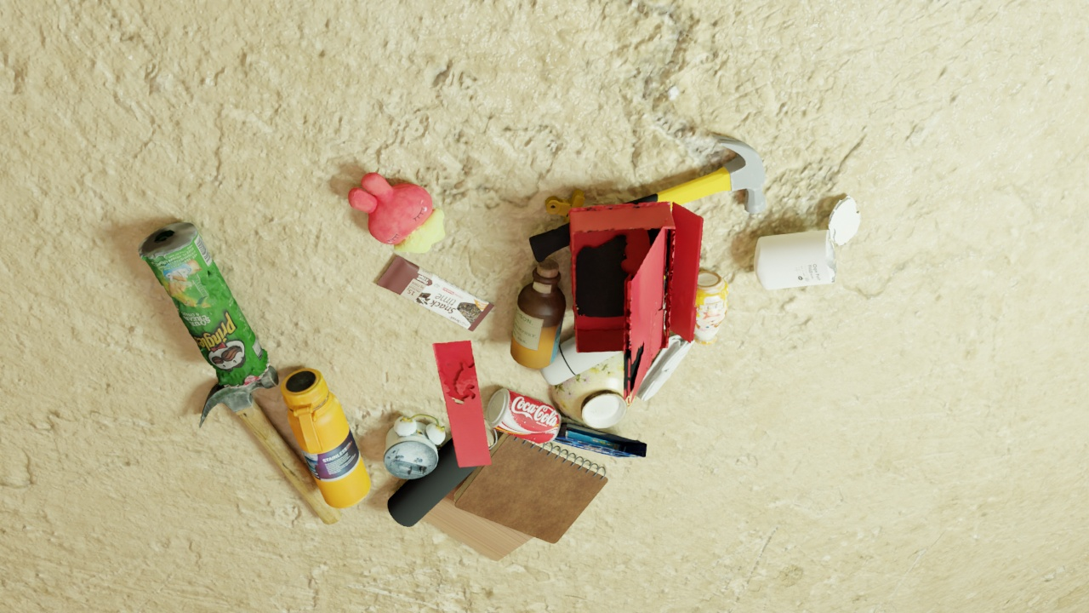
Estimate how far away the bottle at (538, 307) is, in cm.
108.4
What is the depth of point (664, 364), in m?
1.17
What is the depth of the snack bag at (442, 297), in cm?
107.4
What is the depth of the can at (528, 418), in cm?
120.0
